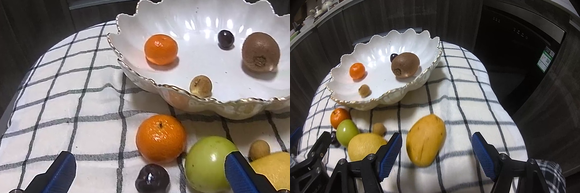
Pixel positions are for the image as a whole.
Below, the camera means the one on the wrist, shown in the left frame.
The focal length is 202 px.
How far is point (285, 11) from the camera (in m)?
0.706
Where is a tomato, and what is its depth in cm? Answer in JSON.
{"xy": [210, 163], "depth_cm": 14.3}
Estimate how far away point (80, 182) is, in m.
0.181
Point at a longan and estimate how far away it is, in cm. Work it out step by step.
Position in the image: (201, 85)
Endpoints: (189, 86), (212, 86)
Size in the image = 212 - 189 = 23 px
True size ~ 2.7 cm
Depth = focal length * true size / size in the image = 202 * 2.7 / 23 = 23.7 cm
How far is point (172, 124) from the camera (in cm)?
18.2
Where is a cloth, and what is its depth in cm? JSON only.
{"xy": [93, 105], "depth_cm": 25.5}
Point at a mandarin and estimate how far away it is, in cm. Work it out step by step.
Position in the image: (160, 49)
Endpoints: (143, 51), (177, 51)
Size in the image = 177 - 143 = 34 px
True size ~ 4.7 cm
Depth = focal length * true size / size in the image = 202 * 4.7 / 34 = 27.9 cm
